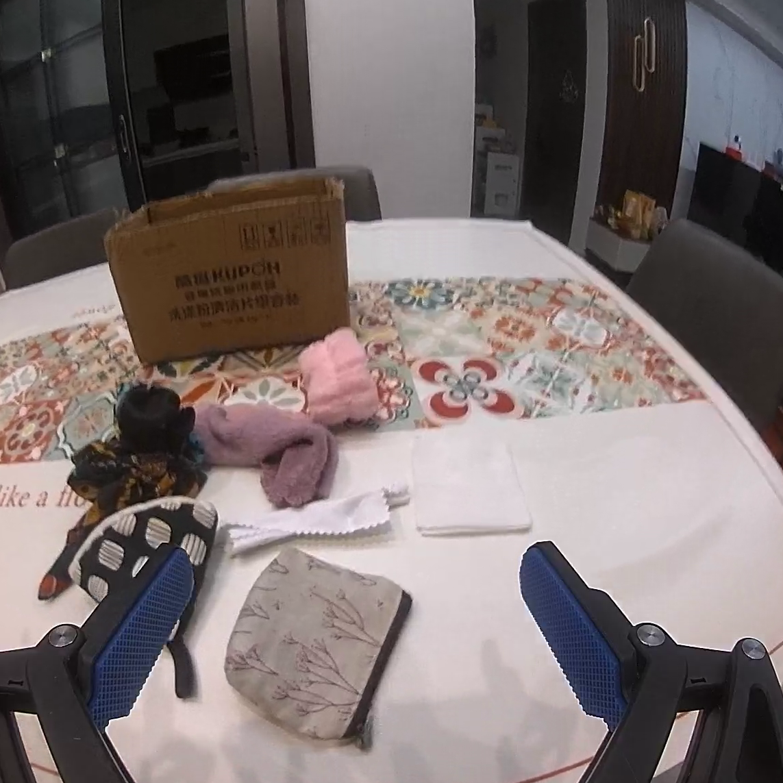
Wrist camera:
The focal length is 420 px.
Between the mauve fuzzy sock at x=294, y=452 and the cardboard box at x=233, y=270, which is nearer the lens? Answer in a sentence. Of the cardboard box at x=233, y=270 and the mauve fuzzy sock at x=294, y=452, the shallower in depth is the mauve fuzzy sock.
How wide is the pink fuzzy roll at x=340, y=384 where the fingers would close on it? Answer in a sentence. The pink fuzzy roll at x=340, y=384 is approximately 0.054 m in width.
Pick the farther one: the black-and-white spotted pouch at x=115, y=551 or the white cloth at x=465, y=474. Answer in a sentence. From the camera's viewpoint, the farther of the black-and-white spotted pouch at x=115, y=551 and the white cloth at x=465, y=474 is the white cloth.
